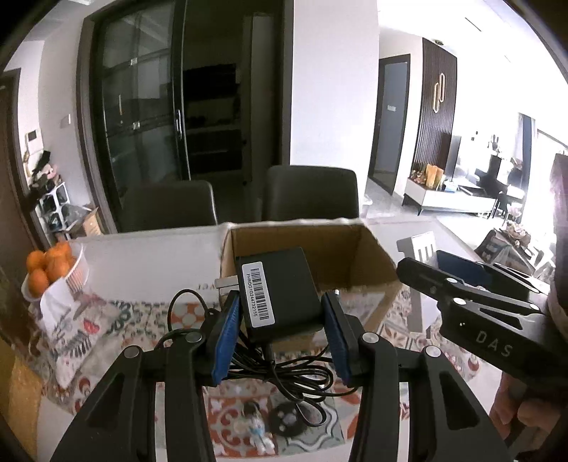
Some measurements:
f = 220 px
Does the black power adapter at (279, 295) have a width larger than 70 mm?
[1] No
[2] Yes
1
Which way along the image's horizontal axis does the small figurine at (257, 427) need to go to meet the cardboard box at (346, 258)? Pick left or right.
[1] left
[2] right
2
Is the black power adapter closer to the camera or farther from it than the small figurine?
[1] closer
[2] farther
1
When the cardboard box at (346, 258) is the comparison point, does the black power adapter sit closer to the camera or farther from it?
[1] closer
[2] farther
1
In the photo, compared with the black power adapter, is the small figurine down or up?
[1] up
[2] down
2
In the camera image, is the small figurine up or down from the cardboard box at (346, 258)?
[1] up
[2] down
2
